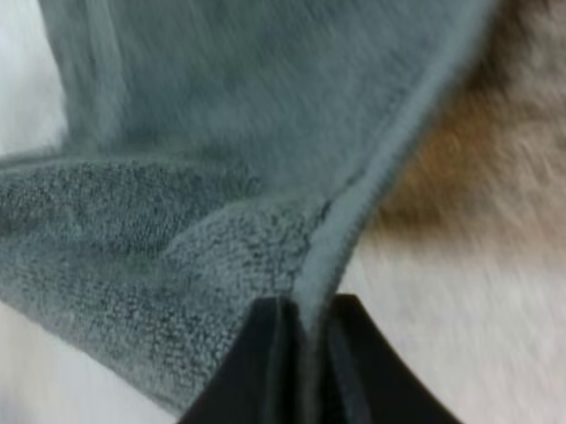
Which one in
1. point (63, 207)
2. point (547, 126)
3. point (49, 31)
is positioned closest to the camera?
point (547, 126)

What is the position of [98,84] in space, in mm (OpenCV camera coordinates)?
(-92, -64, 348)

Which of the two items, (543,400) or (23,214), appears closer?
(543,400)

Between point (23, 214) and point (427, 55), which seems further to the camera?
point (23, 214)

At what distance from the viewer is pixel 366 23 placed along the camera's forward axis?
8.72 inches

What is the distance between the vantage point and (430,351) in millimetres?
225

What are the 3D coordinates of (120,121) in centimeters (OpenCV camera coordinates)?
(-7.8, -4.4, 33.3)

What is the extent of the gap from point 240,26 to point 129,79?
0.267ft

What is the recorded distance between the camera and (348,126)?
22.8 cm

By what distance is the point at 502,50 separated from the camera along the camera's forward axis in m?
0.19

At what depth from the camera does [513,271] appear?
0.20 metres

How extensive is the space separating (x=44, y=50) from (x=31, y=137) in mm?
57

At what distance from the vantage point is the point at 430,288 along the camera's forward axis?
0.22 metres

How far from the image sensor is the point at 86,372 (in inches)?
16.45

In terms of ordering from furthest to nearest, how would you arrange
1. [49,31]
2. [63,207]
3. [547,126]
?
1. [49,31]
2. [63,207]
3. [547,126]

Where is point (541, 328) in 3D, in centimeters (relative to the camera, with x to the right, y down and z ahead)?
(7.1, 3.2, 19.5)

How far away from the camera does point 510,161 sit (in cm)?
19.1

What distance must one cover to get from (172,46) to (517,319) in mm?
181

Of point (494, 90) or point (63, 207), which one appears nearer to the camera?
point (494, 90)

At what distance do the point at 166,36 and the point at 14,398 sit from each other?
33.2 cm

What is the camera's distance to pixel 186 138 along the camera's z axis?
294mm

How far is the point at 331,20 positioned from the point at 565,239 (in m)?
0.10

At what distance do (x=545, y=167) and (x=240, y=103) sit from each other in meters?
0.12
